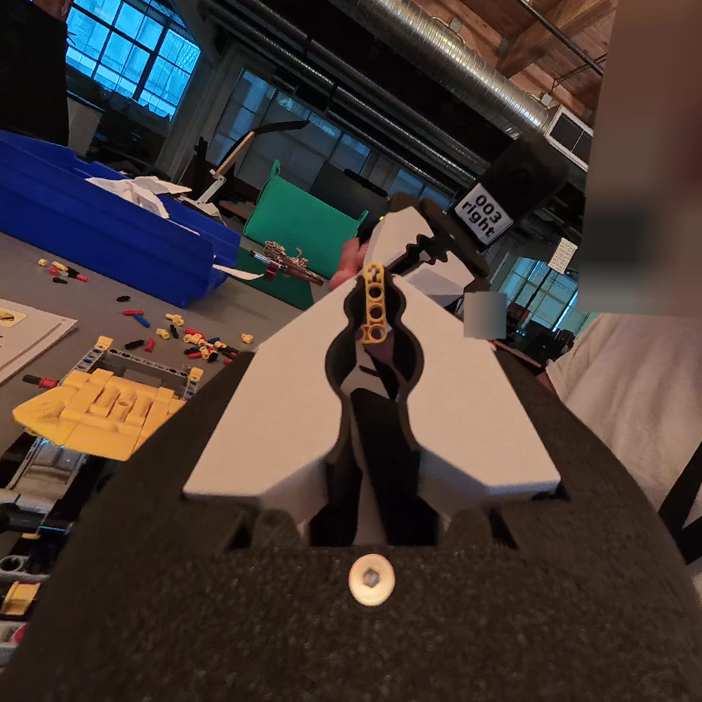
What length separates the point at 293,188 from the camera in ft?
4.644

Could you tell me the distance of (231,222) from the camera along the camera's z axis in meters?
1.640

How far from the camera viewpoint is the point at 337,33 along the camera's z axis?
460.7 cm

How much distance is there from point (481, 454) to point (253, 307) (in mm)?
652

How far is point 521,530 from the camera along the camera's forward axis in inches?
2.37

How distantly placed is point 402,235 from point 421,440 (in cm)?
14.7

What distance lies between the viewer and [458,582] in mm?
52

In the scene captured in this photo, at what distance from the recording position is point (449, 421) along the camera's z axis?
0.077 meters

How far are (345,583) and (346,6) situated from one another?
13.769ft

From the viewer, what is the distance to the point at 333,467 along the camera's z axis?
0.072 m

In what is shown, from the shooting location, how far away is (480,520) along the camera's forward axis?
0.061 meters

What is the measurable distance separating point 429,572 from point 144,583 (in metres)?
0.039

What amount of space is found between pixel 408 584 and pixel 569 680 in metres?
0.019

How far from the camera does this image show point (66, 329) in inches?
13.86

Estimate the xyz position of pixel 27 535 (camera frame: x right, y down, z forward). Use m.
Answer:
(-0.136, 0.077, 0.183)

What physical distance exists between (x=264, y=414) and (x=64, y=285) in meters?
0.461

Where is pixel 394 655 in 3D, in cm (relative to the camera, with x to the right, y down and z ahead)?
(0.5, 3.4, 4.7)

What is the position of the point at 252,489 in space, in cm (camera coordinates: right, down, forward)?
(-1.6, 2.3, 6.9)
